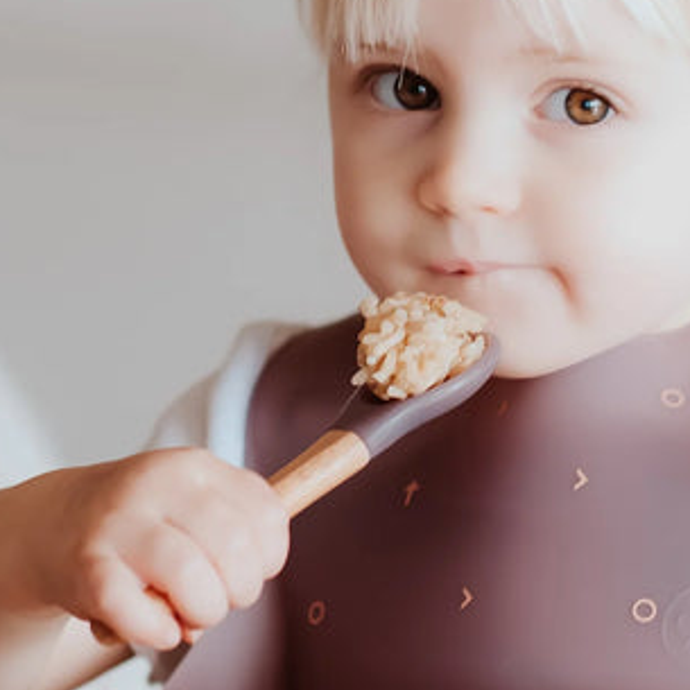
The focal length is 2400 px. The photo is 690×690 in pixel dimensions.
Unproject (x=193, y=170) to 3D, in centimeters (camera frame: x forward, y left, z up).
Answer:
(163, 10, 12)

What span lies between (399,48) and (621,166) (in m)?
0.07

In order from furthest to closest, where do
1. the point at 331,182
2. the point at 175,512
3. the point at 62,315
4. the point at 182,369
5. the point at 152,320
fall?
1. the point at 62,315
2. the point at 152,320
3. the point at 182,369
4. the point at 331,182
5. the point at 175,512

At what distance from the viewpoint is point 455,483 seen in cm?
65

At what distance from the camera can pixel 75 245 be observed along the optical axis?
1.61 m

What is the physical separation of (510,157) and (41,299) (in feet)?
3.20

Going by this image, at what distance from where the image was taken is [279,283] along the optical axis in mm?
941

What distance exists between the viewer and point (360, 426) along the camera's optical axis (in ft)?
1.95

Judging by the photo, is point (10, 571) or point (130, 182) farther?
point (130, 182)

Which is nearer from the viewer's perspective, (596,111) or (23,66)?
(596,111)

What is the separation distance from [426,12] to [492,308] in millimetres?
78

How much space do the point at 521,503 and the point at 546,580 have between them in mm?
24

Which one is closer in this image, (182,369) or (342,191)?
(342,191)

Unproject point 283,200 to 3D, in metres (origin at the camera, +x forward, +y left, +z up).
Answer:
(1.30, 0.03, 0.08)

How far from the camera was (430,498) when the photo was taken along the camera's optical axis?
65 cm

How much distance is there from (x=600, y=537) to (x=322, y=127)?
17cm

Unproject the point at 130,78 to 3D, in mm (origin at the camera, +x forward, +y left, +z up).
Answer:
(2138, 192, 238)

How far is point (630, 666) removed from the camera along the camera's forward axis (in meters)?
0.62

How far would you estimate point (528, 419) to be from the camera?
649 millimetres

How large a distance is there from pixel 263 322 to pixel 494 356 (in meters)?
0.14

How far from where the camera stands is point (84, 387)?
123 cm

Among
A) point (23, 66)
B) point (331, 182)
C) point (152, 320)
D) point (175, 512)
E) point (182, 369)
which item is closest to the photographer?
point (175, 512)

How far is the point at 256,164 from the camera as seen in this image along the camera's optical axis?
1.58 metres
